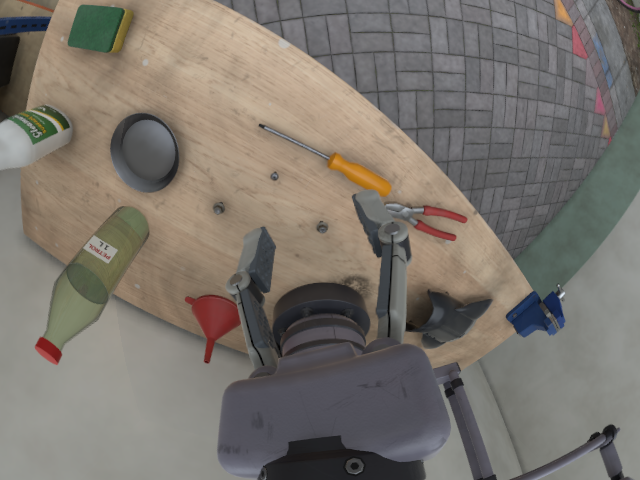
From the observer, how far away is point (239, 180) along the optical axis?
368 mm

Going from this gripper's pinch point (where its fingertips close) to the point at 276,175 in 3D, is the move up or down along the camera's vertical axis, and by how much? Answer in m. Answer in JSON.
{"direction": "up", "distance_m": 0.087}

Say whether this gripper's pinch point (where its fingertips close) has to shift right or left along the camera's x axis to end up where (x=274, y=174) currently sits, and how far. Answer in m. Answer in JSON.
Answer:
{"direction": "left", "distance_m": 0.059}

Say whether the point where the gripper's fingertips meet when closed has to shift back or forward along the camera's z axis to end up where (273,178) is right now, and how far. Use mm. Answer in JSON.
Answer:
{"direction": "forward", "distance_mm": 225}

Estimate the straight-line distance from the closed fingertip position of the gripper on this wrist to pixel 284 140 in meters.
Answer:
0.254

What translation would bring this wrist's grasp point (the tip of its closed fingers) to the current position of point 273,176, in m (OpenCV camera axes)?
(-0.061, -0.086, 0.225)

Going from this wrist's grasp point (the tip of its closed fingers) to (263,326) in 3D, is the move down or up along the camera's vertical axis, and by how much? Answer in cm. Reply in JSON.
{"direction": "down", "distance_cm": 3.3}

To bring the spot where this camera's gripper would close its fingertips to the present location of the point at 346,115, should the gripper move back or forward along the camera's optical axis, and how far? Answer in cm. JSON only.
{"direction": "forward", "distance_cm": 19.7}

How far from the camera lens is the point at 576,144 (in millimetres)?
1212

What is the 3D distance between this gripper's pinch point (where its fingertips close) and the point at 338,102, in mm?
260

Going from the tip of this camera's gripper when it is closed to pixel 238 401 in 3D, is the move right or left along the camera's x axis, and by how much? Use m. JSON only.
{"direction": "left", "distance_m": 0.017}

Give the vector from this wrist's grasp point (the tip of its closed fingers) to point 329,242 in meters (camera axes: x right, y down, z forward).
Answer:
(0.019, 0.006, 0.317)

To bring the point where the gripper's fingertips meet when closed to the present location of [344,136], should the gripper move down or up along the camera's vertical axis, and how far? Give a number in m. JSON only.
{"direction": "up", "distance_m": 0.141}

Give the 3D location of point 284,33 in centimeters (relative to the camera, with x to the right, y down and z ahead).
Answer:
(-15.2, -88.4, 88.4)

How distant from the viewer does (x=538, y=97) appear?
104.7cm

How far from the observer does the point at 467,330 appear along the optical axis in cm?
59.3

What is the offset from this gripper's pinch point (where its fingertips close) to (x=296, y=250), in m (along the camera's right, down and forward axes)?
(-0.037, 0.020, 0.321)
